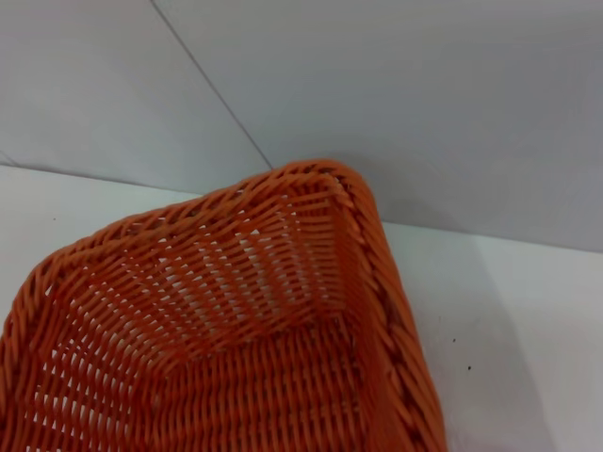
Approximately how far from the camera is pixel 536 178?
251 mm

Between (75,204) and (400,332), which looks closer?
(400,332)

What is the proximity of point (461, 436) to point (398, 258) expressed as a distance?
0.348 feet

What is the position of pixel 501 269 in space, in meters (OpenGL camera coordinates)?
(0.100, -0.022, -0.295)

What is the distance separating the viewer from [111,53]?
31.7cm

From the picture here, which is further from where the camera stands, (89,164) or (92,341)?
(89,164)

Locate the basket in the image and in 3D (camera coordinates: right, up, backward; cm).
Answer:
(284, 311), at (-1.3, -4.7, -31.9)

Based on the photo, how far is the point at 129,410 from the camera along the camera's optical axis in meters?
0.321

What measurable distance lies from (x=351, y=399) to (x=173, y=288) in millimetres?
112

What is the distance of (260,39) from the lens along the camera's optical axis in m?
0.251

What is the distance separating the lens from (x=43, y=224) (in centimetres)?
52.0

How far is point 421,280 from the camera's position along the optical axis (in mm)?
312

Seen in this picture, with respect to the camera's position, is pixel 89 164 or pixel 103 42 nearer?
pixel 103 42

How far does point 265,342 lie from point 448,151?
0.487 ft

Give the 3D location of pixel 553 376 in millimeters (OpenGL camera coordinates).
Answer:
(107, -65, -252)

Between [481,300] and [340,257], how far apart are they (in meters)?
0.075

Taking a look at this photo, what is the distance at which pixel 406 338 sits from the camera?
19.4cm

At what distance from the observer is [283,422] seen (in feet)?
0.936
